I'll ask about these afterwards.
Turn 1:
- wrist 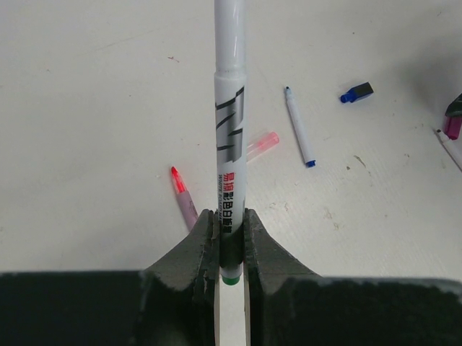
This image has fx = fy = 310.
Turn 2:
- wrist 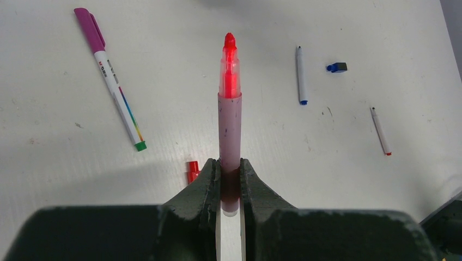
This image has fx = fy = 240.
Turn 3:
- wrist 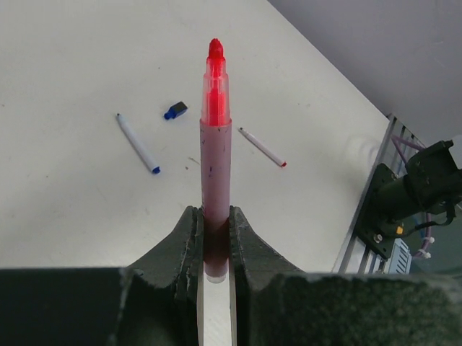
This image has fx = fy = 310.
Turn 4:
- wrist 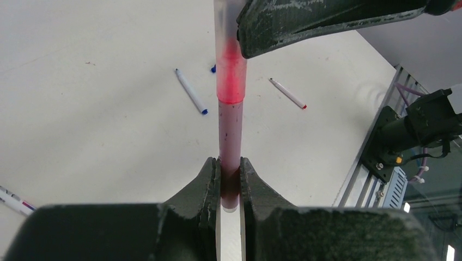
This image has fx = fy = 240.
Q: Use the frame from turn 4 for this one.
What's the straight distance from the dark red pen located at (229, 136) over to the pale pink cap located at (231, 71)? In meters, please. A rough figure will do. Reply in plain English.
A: Just about 0.03 m.
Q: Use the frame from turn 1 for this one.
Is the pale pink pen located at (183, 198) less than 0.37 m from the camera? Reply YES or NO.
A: YES
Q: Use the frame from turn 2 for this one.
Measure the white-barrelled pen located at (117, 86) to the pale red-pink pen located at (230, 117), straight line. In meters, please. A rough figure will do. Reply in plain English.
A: Roughly 0.16 m.
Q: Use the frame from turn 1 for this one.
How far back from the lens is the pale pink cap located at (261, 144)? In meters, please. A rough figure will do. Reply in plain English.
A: Estimated at 0.30 m.
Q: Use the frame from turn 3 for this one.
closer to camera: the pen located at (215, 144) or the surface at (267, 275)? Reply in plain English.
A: The nearer one is the surface at (267, 275).
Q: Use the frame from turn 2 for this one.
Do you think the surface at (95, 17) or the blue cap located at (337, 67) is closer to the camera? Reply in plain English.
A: The surface at (95, 17) is nearer the lens.
